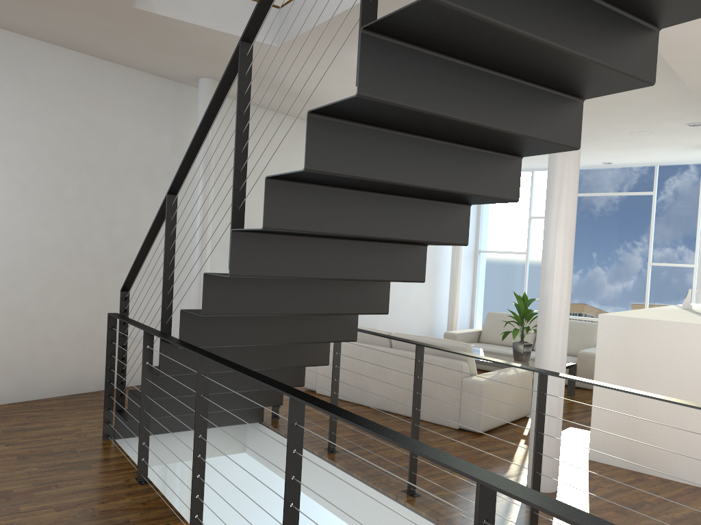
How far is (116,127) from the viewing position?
445 centimetres

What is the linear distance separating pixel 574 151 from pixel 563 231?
0.38m

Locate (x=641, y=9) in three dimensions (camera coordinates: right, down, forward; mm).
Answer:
(815, -753, 1699)

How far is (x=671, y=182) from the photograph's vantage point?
7.25m

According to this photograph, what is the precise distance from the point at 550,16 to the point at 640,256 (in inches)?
263

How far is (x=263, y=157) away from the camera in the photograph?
556 centimetres

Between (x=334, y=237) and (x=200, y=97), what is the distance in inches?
113

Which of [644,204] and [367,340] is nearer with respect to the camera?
[367,340]

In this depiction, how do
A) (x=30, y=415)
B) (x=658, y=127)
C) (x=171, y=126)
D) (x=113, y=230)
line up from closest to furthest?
(x=30, y=415), (x=113, y=230), (x=171, y=126), (x=658, y=127)

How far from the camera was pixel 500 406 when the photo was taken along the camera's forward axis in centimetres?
403

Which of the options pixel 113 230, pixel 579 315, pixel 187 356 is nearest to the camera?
pixel 187 356

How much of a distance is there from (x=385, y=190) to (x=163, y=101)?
3254mm

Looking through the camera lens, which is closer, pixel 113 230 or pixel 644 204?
pixel 113 230

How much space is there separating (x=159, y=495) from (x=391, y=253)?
1.43m

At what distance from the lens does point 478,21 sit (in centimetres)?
143

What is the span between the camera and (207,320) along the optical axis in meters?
2.62

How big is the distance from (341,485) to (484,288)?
6039mm

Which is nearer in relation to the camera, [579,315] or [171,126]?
[171,126]

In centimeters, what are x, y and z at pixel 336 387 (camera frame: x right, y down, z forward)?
(-8, 61, 339)

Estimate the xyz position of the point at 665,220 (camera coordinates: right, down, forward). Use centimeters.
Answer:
(378, -70, 729)

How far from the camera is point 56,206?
415 centimetres

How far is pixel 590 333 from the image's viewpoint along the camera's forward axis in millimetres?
6078

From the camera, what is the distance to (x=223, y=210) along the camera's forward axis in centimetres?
526
